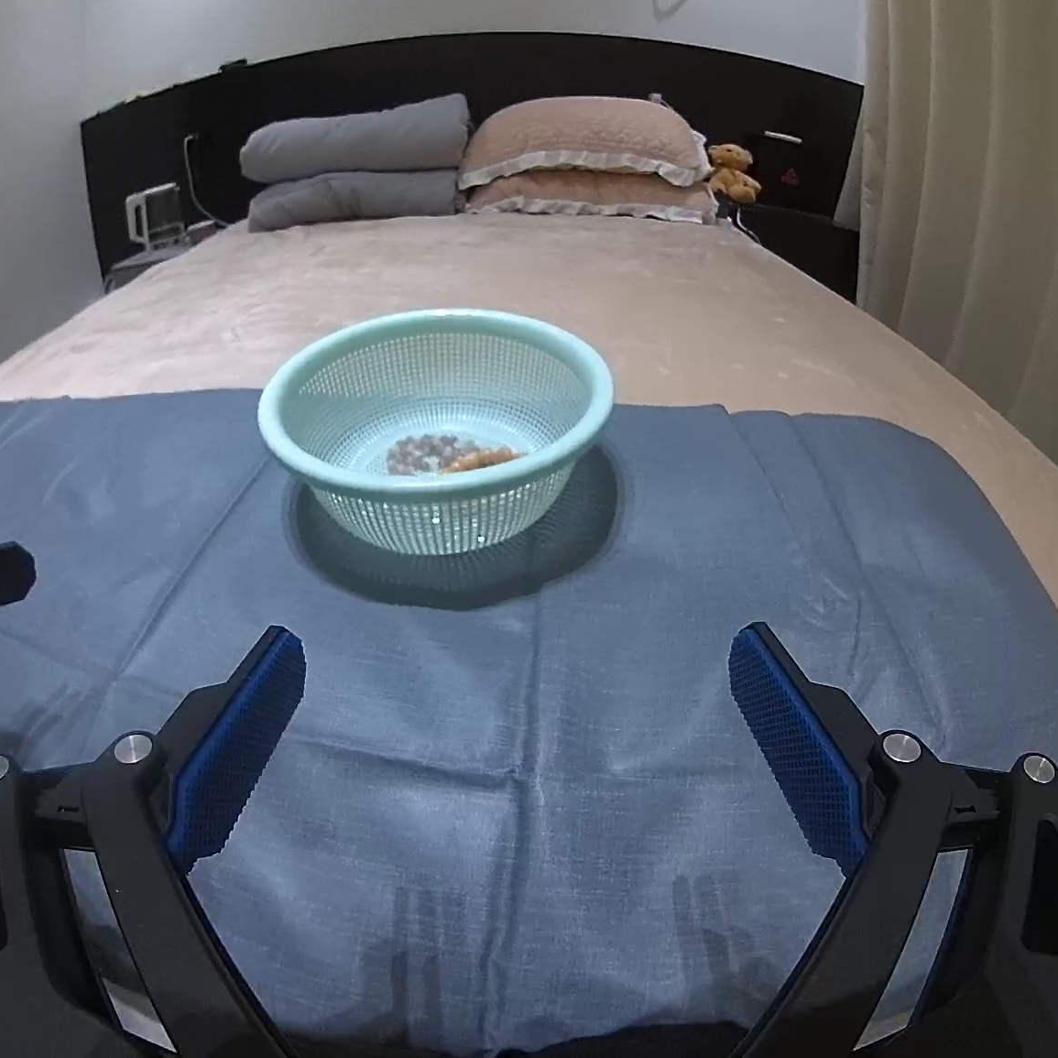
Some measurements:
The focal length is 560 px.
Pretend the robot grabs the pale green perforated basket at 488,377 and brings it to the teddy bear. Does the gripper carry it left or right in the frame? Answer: right
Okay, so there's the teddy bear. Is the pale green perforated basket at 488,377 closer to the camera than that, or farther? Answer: closer
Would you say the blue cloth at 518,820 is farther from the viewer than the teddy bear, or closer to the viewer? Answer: closer
